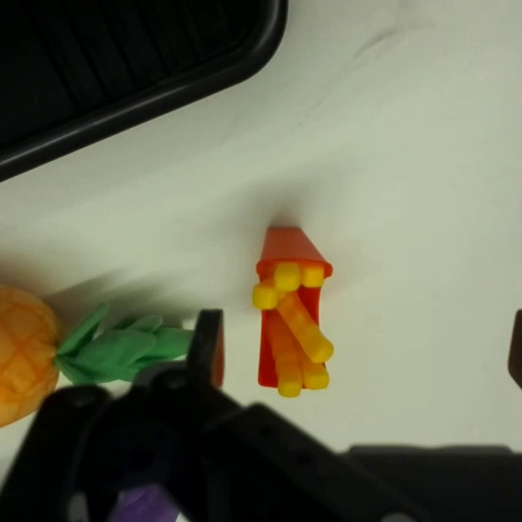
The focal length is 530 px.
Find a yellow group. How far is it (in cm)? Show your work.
Position in the image: (301, 346)
Edge pixels: (285, 262), (301, 389)
Apparent size = √((301 − 285)² + (389 − 262)²) = 128 px
Actual size ≈ 6.0 cm
Distance from the camera = focal length × actual size / apparent size = 530 × 6.0 / 128 = 24.8 cm
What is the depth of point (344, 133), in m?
0.30
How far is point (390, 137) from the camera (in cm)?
30.2
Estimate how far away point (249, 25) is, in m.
0.27
